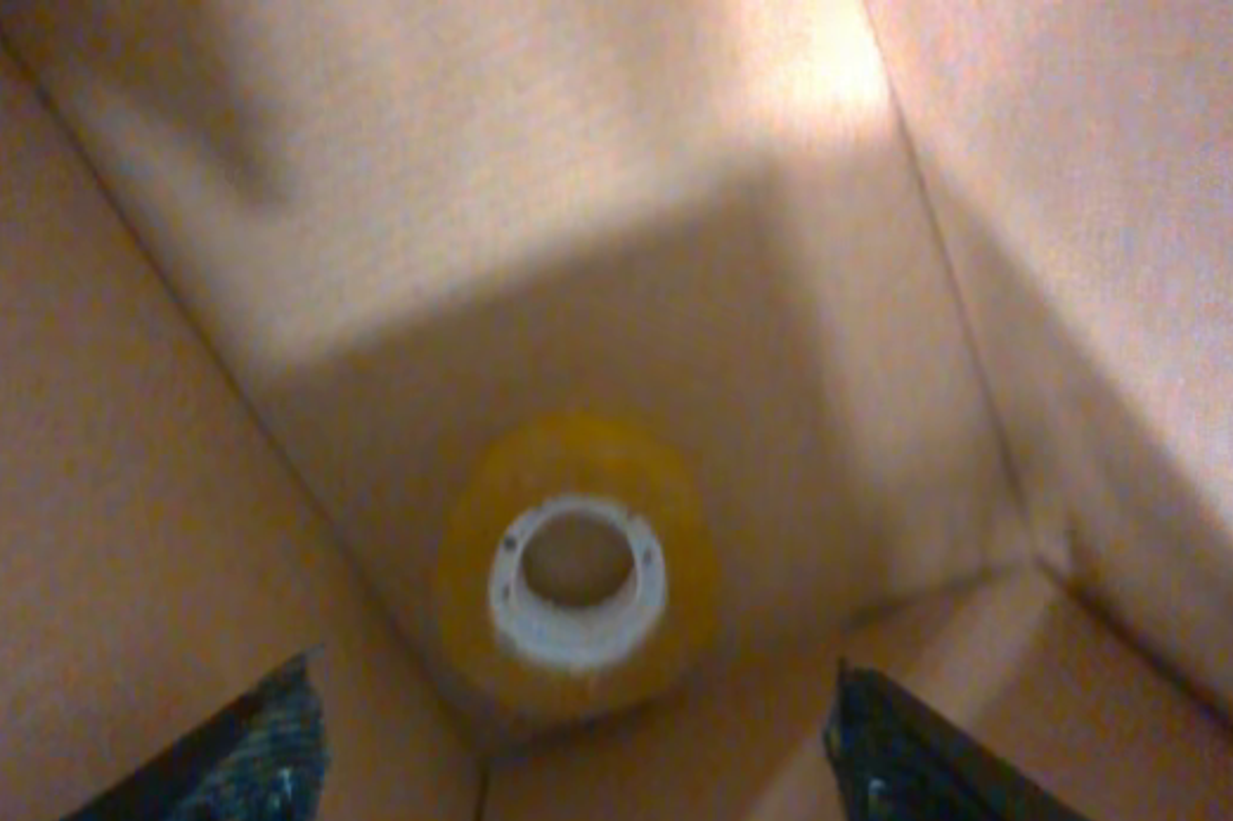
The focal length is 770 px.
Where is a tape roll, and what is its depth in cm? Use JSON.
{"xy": [566, 649], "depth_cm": 16.3}
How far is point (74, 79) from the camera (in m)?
0.130
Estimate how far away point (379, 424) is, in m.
0.152
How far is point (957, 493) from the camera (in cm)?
15.6
